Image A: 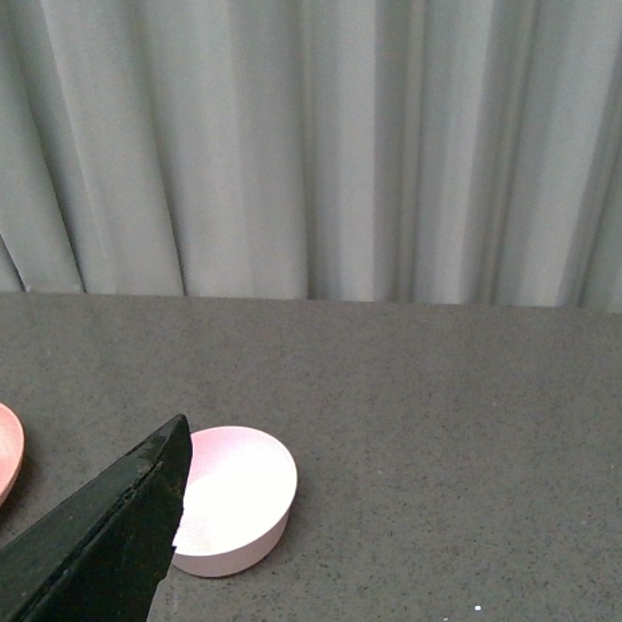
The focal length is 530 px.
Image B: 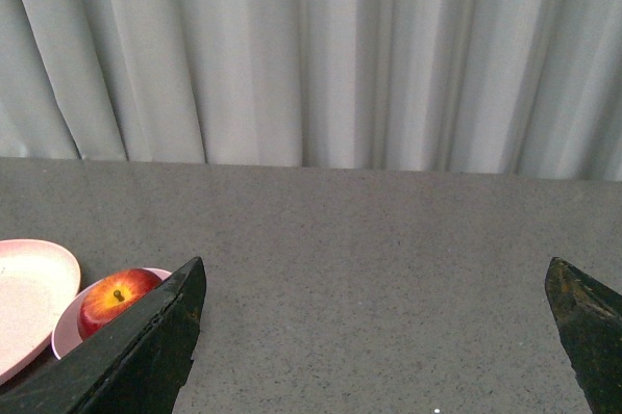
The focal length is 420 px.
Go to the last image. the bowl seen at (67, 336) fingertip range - 413 millimeters
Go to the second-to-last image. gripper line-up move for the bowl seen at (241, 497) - left by 104 millimeters, then down by 290 millimeters
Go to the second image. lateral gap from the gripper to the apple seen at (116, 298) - left by 206 millimeters
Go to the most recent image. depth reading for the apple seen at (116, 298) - 374 millimeters
